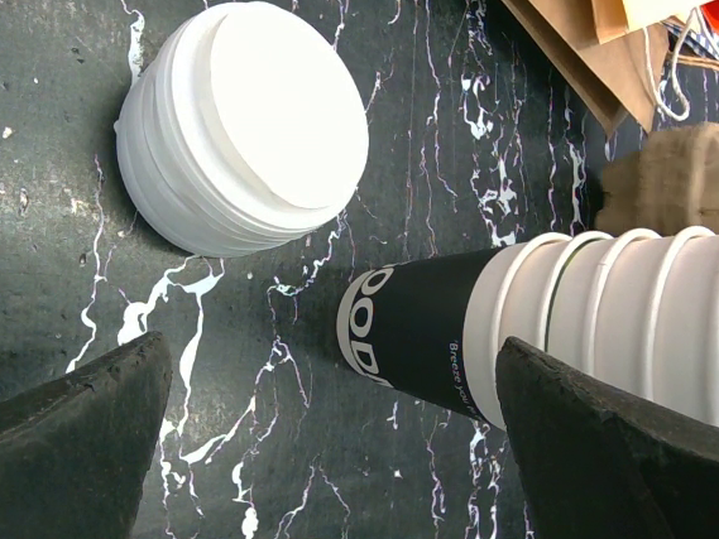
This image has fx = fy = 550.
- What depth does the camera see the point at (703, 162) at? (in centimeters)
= 39.9
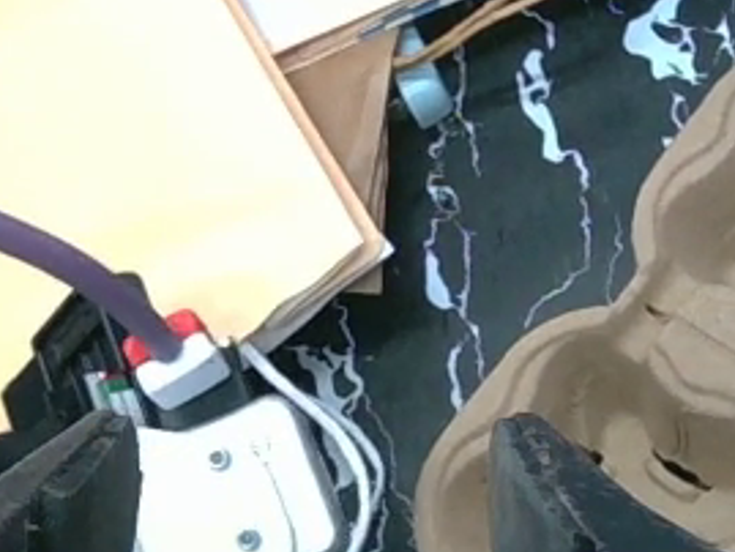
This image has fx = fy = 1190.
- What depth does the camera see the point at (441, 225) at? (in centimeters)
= 48.3
